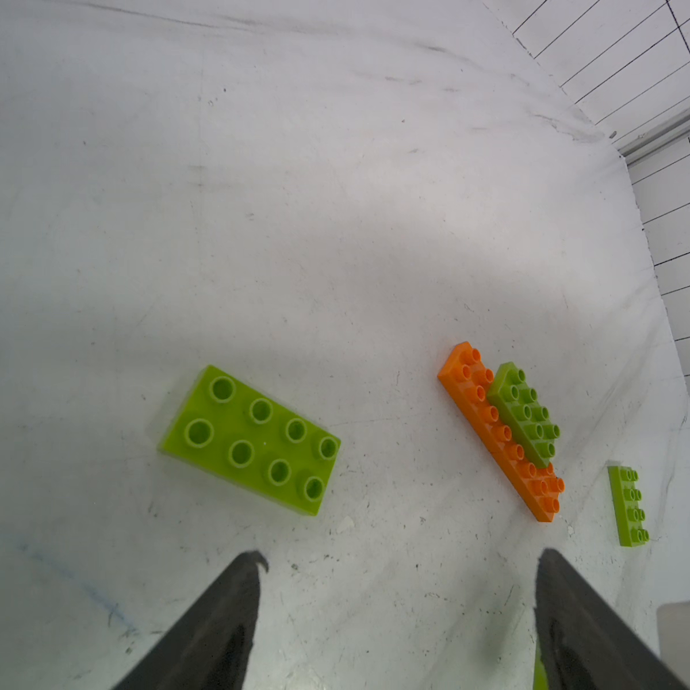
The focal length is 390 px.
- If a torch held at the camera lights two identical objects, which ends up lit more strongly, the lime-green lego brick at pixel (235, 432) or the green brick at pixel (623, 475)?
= the lime-green lego brick
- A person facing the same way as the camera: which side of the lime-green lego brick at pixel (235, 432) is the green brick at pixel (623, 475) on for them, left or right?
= right
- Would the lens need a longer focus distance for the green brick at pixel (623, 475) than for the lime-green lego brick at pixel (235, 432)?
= yes
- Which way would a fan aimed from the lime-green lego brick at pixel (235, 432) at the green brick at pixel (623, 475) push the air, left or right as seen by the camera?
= right
